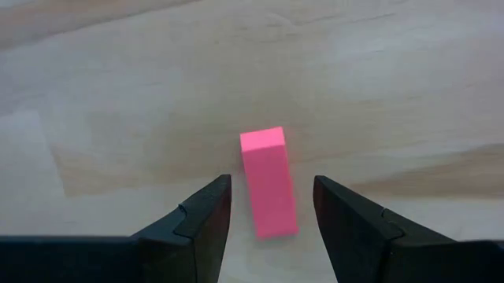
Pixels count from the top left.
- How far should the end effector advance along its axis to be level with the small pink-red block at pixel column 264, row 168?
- 0.6 centimetres
